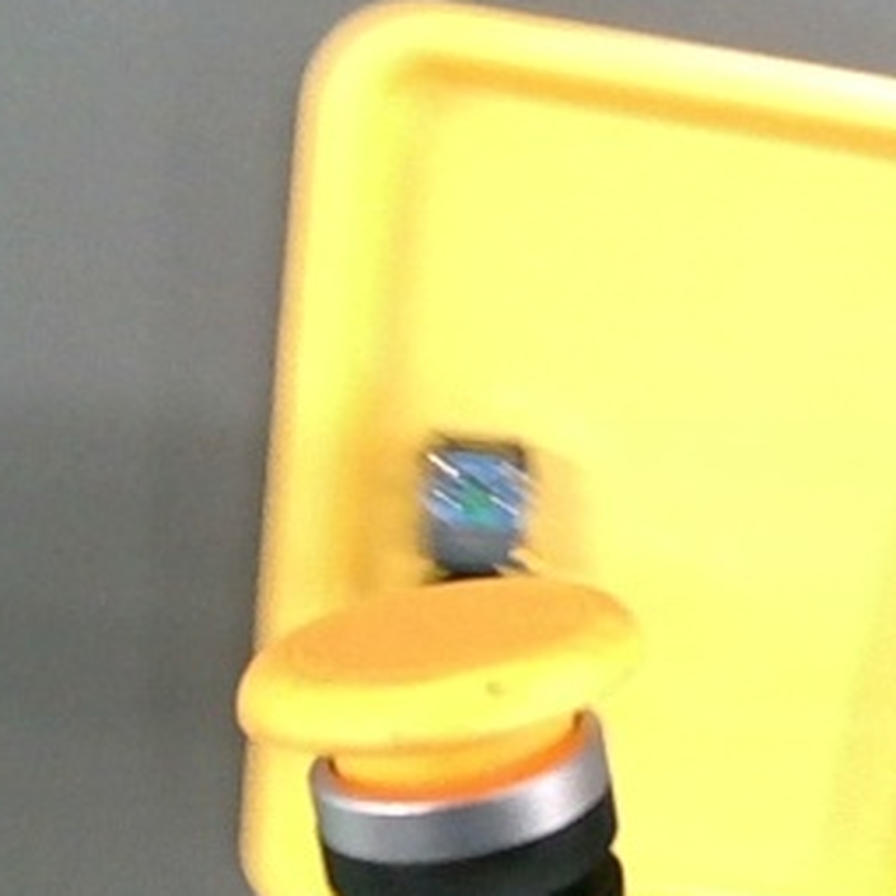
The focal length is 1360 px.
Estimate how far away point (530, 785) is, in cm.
12.9
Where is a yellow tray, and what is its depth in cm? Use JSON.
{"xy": [789, 320], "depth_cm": 46.2}
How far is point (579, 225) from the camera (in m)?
0.451
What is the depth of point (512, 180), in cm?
44.5
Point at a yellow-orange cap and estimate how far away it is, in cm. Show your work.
Pixel: (432, 691)
Endpoints: (243, 722), (637, 657)
Apparent size = √((637 - 243)² + (722 - 657)²) = 399 px
Physical size ≈ 4.0 cm
Depth = focal length · physical size / apparent size = 1360 · 4.0 / 399 = 13.6 cm
